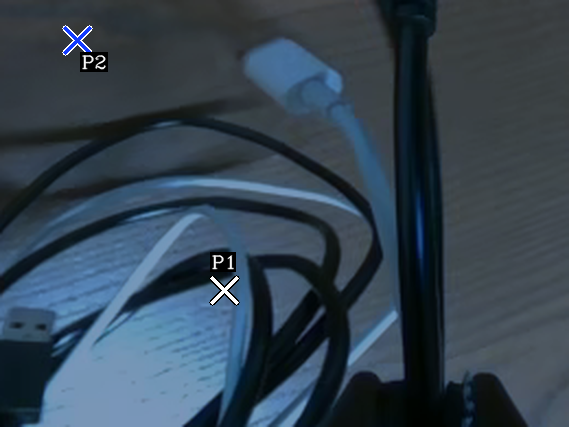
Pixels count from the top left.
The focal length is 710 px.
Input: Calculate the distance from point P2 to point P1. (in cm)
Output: Estimated: 10.4 centimeters.
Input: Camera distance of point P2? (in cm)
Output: 25.3 centimeters from the camera.
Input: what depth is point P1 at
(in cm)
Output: Roughly 28.5 centimeters from the viewpoint.
